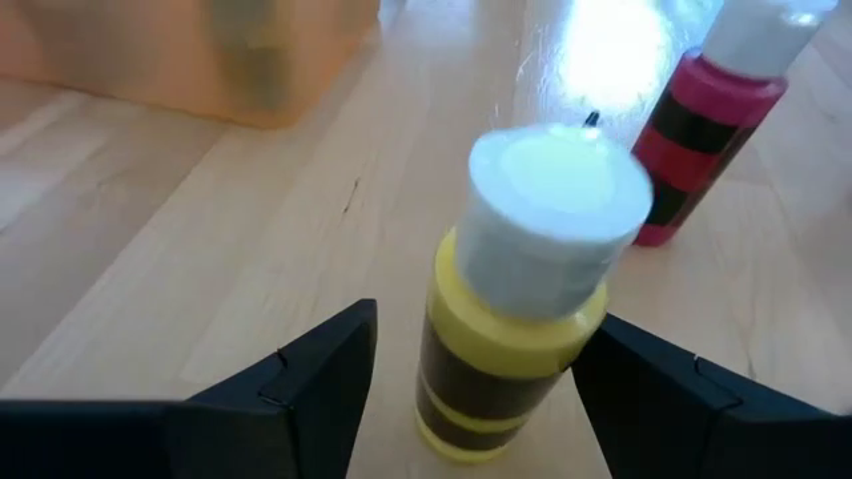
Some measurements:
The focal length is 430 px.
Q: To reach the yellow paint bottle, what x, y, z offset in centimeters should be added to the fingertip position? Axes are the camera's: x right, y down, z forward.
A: (0.7, -2.3, -5.2)
